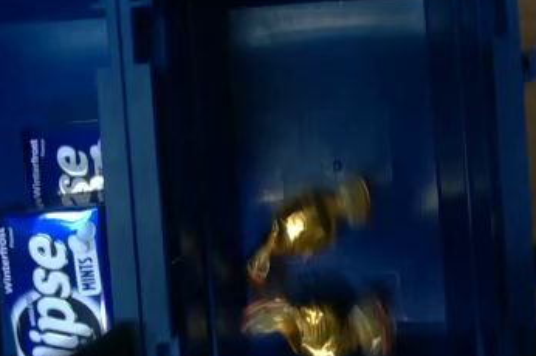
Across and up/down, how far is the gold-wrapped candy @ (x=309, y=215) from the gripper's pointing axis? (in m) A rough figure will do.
The in-plane displacement from the gripper axis to the gold-wrapped candy @ (x=309, y=215) amounts to 0.02 metres left and 0.04 metres down.

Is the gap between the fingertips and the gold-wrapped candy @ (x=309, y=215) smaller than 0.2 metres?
yes

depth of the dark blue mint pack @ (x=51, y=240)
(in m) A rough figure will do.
Approximately 0.15 metres.

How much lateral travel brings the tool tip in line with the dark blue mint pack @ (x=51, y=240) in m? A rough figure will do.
Roughly 0.09 metres left for the dark blue mint pack @ (x=51, y=240).

